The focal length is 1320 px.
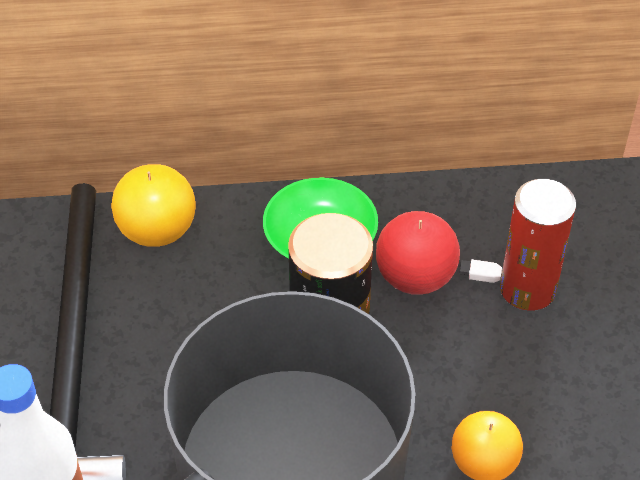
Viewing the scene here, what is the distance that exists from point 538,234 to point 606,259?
0.158 m

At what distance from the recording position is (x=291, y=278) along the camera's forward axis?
46.23 inches

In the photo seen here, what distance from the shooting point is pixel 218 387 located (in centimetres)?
117.0

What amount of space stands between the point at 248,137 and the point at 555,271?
62.8 centimetres

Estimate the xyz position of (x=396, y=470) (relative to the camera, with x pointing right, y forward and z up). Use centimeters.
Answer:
(6.0, 104.6, -18.2)

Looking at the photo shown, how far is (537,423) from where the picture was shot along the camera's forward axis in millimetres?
1167

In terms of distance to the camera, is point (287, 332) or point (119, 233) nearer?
point (287, 332)

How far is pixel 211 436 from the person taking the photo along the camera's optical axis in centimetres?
115.4

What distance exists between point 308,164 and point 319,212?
465 mm

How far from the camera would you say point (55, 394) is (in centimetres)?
115.8

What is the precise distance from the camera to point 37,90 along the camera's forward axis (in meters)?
1.628

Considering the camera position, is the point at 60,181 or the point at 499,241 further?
the point at 60,181

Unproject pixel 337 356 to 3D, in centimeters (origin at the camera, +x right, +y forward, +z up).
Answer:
(1.5, 116.5, -10.3)

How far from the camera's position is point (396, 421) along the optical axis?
1.139m

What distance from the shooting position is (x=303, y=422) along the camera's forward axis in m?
1.163

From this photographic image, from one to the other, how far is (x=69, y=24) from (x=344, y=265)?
1.926 feet

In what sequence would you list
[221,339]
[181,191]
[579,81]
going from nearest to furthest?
[221,339] < [181,191] < [579,81]
